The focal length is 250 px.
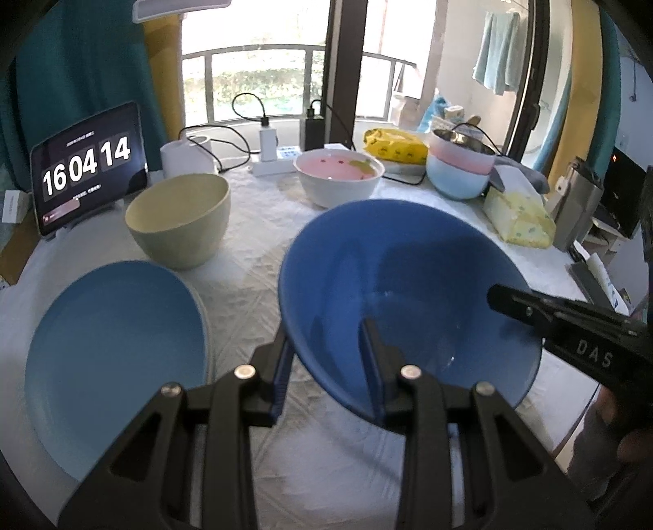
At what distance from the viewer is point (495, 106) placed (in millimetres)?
1571

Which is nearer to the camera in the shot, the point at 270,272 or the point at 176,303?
the point at 176,303

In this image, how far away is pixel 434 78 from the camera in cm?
162.6

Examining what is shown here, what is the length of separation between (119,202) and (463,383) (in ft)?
1.597

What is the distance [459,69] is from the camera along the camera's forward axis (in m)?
1.548

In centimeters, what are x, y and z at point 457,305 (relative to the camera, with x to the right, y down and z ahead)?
(10.5, 3.3, 17.6)

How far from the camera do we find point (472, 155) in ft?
0.985

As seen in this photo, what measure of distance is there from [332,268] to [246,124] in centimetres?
192.1

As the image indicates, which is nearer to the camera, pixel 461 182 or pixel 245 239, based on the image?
pixel 245 239

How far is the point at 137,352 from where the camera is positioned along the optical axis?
156mm

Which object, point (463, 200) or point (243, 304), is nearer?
point (243, 304)

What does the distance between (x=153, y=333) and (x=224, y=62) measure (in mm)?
1946

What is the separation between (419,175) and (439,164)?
97mm

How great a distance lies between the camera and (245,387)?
0.240ft

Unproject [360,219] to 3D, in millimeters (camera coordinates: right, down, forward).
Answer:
(26, -31, 178)

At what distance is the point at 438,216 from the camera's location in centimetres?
18.2

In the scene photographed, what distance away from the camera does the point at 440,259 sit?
18.7 centimetres
